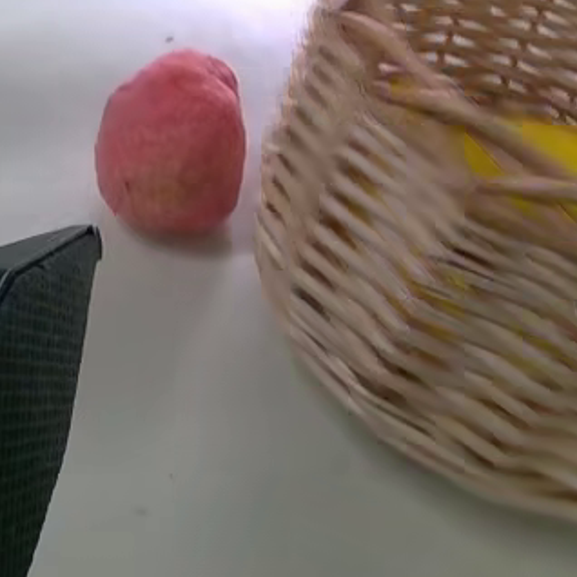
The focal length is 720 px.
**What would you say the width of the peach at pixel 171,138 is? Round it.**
About 5 centimeters across.

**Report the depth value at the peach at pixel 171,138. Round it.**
I'd estimate 24 centimeters.

